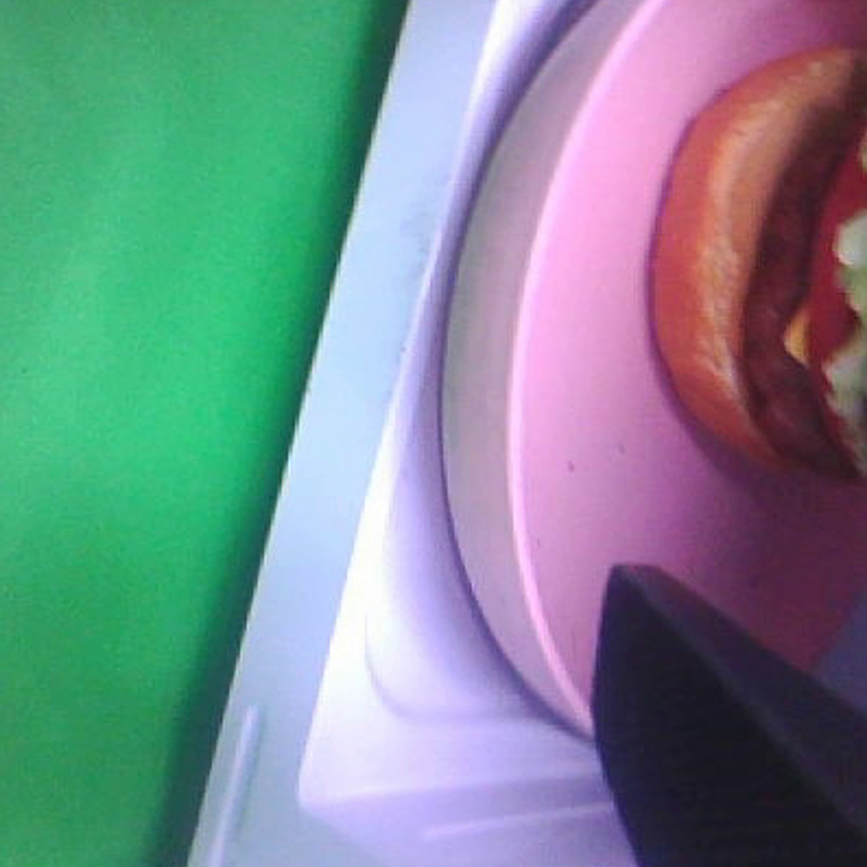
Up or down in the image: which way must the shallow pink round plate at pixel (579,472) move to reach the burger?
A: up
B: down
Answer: A
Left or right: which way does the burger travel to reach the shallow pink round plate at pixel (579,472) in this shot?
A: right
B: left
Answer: B
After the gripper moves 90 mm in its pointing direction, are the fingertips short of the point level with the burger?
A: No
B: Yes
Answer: B
